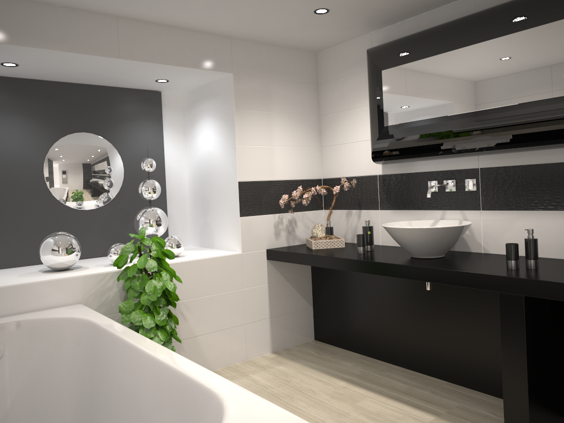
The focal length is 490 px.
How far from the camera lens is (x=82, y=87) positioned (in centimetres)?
389

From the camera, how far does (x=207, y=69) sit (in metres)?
3.66

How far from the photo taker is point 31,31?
292 centimetres

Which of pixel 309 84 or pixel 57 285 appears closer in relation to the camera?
pixel 57 285

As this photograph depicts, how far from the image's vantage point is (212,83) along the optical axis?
4046 millimetres

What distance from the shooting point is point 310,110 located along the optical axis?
169 inches

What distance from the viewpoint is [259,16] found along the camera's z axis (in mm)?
3382

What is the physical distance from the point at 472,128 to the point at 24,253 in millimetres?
3235

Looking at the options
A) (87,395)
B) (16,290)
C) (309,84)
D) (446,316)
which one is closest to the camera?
(87,395)

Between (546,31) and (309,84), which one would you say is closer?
(546,31)

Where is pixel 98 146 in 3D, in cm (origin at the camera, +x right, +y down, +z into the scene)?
(-148, -40, 393)

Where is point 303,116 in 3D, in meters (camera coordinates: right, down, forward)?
(0.18, -0.69, 4.24)

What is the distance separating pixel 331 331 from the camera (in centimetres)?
409

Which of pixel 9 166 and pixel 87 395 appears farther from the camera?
pixel 9 166

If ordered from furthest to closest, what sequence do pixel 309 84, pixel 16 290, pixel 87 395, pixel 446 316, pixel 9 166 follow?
pixel 309 84 → pixel 9 166 → pixel 446 316 → pixel 16 290 → pixel 87 395

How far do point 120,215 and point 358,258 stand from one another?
204 cm

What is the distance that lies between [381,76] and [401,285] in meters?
1.50

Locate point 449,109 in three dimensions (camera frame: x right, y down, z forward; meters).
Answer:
(1.05, -0.53, 3.05)

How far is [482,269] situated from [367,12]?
1.91m

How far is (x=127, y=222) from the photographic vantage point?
4.09m

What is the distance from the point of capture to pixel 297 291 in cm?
416

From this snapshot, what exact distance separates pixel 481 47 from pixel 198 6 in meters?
1.77

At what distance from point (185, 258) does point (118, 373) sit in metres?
1.41
